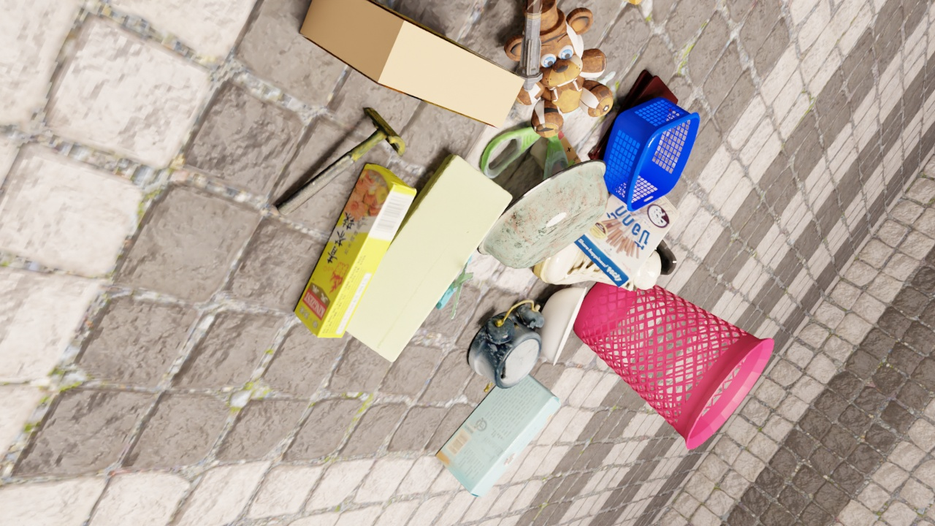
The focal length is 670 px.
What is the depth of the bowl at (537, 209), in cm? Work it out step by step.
Opposite edges: (481, 253), (604, 163)
Physical size ~ 15.6 cm
Size in pixels = sqrt((604 - 481)**2 + (253 - 163)**2) = 152 px
Depth = focal length * physical size / size in pixels = 670 * 15.6 / 152 = 68.8 cm
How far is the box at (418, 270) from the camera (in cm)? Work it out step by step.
Opposite edges: (481, 172), (362, 342)
Physical size ~ 18.9 cm
Size in pixels = sqrt((481 - 362)**2 + (342 - 172)**2) = 208 px
Depth = focal length * physical size / size in pixels = 670 * 18.9 / 208 = 60.9 cm
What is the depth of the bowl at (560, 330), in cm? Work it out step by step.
Opposite edges: (577, 287), (547, 362)
Physical size ~ 10.6 cm
Size in pixels = sqrt((577 - 547)**2 + (362 - 287)**2) = 81 px
Depth = focal length * physical size / size in pixels = 670 * 10.6 / 81 = 87.7 cm
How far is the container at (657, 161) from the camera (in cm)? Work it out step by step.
Opposite edges: (675, 103), (627, 210)
Physical size ~ 13.3 cm
Size in pixels = sqrt((675 - 627)**2 + (210 - 103)**2) = 117 px
Depth = focal length * physical size / size in pixels = 670 * 13.3 / 117 = 76.2 cm
